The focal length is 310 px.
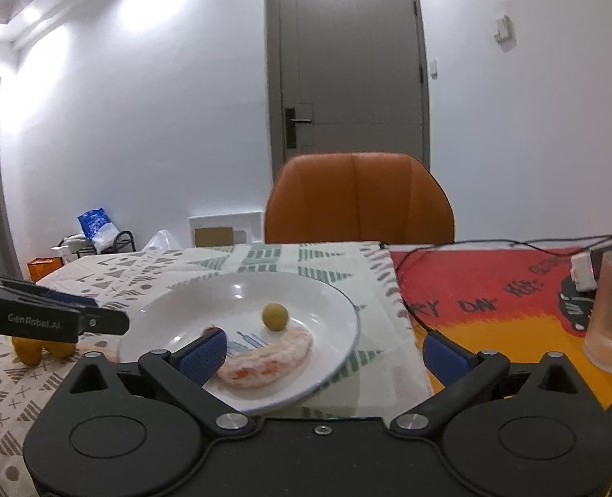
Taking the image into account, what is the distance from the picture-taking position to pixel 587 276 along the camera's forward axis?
28.7 centimetres

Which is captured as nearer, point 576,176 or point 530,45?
point 576,176

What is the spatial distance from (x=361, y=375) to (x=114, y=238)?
6.506 feet

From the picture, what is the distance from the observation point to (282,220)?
2.332 ft

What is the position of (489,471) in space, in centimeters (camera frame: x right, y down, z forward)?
(3.1, 3.8, 3.5)

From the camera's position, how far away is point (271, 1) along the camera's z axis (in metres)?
1.35

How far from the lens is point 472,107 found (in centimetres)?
102.0

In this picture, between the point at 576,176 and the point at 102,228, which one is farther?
the point at 102,228

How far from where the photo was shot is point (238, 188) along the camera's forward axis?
171.9 centimetres

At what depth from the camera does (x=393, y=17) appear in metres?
1.35

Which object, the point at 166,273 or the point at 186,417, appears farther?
the point at 166,273

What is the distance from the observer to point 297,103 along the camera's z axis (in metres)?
1.55

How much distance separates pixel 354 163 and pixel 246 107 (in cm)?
106.0

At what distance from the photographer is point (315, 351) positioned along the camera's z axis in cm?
24.0

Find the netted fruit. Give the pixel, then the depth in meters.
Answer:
(269, 360), 0.214 meters

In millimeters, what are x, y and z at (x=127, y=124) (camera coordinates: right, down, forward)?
(-1154, -802, 1615)

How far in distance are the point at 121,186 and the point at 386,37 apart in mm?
1865

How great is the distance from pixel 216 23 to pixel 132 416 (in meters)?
1.99

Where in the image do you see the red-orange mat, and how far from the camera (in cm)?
(500, 292), 33.5 cm

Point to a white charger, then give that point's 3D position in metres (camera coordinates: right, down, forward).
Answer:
(583, 272), at (0.379, 0.030, 0.293)
